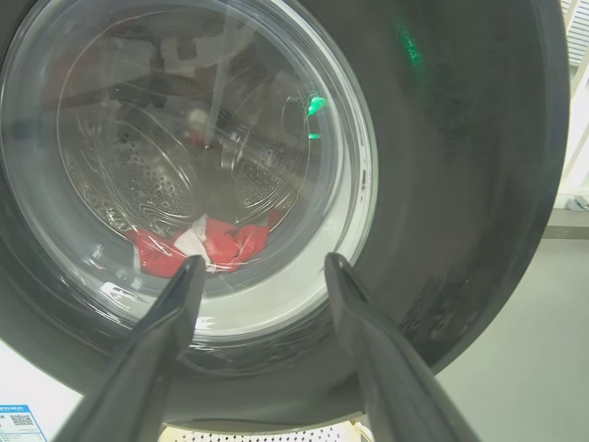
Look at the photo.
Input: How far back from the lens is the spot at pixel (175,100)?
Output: 30.9 cm
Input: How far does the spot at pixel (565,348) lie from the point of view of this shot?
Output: 84.8 cm
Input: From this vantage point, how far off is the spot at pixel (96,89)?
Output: 27.6 cm
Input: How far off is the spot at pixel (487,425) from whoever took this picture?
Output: 59.9 cm
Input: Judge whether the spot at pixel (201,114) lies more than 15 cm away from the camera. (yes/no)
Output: Yes
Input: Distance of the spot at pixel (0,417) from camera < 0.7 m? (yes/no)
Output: Yes
